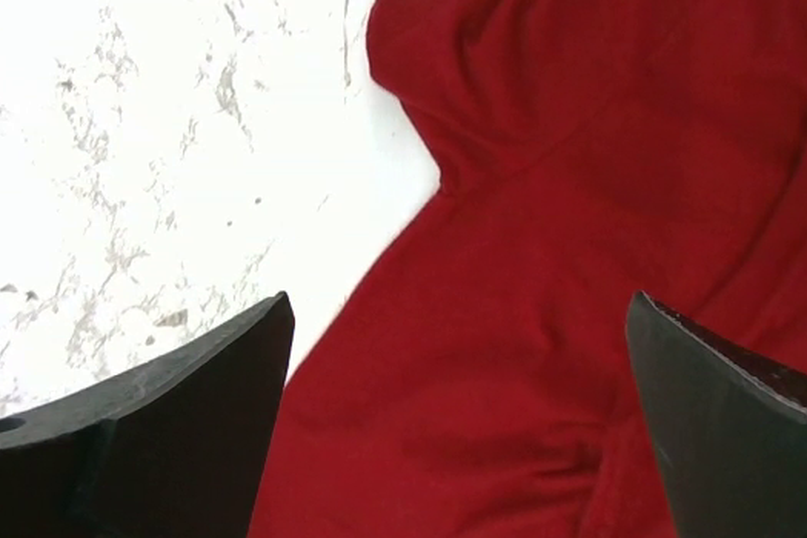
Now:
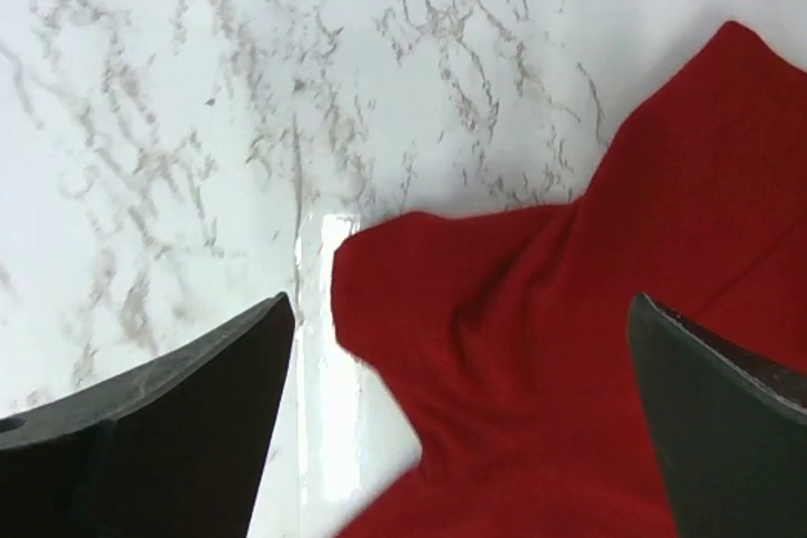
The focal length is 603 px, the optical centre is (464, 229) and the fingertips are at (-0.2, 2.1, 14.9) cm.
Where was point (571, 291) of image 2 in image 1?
[553, 24]
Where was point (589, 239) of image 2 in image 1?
out of view
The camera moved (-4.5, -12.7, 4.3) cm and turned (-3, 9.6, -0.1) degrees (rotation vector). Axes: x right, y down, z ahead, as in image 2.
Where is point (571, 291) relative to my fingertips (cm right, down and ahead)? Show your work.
Same point in image 1: (553, 24)
Lens distortion: small
Without the rotation = (553, 24) rotated by (3, -9.6, 0.1) degrees = (452, -9)
Disparity in y = -9 - 291 = -300 px
Pixels from centre = -9 - 229 = -238 px
Depth = (focal length · move down - pixels from centre · move ahead) / disparity = (603 · (-12.7) - (-238) · 4.3) / (-300) = (-7658.1 - (-1023.4)) / (-300) = -6634.7 / (-300) = 22.1 cm
Right of the camera = (x - centre x) · depth / focal length = (571 - 464) · 22.1 / 603 = 3.9 cm
Down from the camera = (y - centre y) · depth / focal length = (291 - 229) · 22.1 / 603 = 2.3 cm
From the fingertips = (right, down, depth) - fingertips = (3.9, 2.3, 22.1) - (-0.2, 2.1, 14.9) = (4.1, 0.2, 7.2) cm
Would the fingertips close on that exact spot? no
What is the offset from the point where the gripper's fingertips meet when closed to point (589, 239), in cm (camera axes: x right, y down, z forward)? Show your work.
Same point in image 1: out of view, so can't triangulate
Depth by eye ≈ 21.4 cm
Right of the camera = (x - centre x) · depth / focal length = (589 - 464) · 21.4 / 603 = 4.4 cm
Down from the camera = (y - centre y) · depth / focal length = (239 - 229) · 21.4 / 603 = 0.4 cm
From the fingertips = (right, down, depth) - fingertips = (4.4, 0.4, 21.4) - (-0.2, 2.1, 14.9) = (4.6, -1.7, 6.5) cm
Would the fingertips close on that exact spot? no
